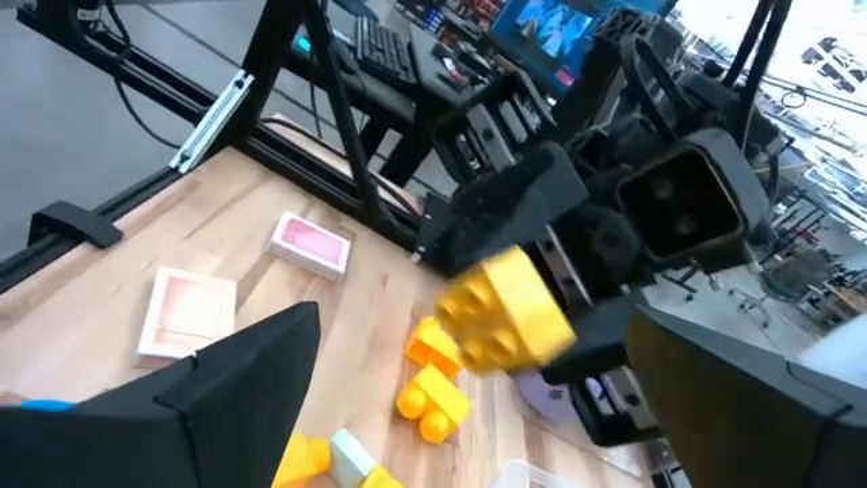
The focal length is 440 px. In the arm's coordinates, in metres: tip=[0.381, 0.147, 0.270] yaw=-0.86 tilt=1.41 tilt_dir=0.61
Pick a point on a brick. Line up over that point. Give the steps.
Brick: at (504, 312)
Where the gripper would land: below the image
Gap right in the image ≈ 0.018 m
Gap up in the image ≈ 0.021 m
Image right, in the arm's axes = (cos(yaw), sin(yaw)) = (cos(-0.86), sin(-0.86)) = (0.652, -0.758)
Image up, in the arm's axes = (-sin(yaw), cos(yaw)) = (0.758, 0.652)
Move = gap right × image right + gap up × image up = 0.018 × (0.652, -0.758) + 0.021 × (0.758, 0.652) = (0.028, 0.000) m
Goal = tip + move = (0.381, 0.147) + (0.028, 0.000) = (0.409, 0.147) m
Distance to move = √(0.028² + 0.000²) = 0.028 m
Lined up to begin with (within 0.02 m)? 0.028 ≥ 0.02, so no
